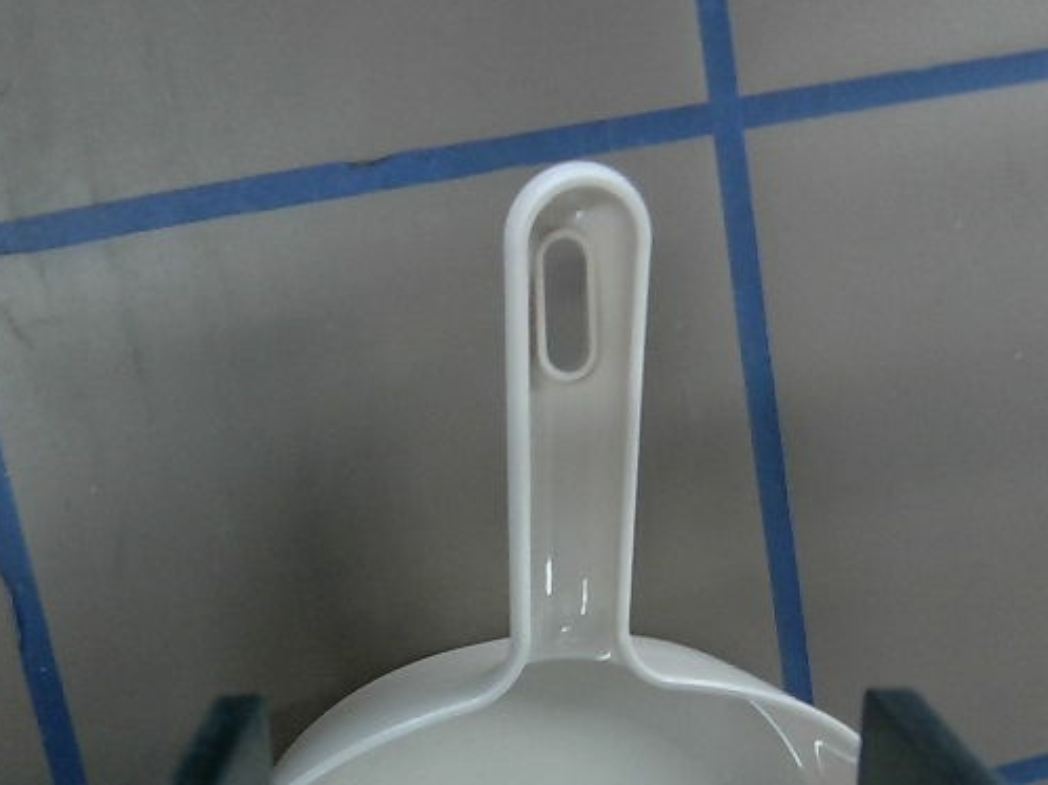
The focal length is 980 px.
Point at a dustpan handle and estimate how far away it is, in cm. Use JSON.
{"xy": [575, 232], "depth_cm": 30.3}
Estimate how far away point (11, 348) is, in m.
0.288
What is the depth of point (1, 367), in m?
0.288
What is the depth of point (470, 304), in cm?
30.2
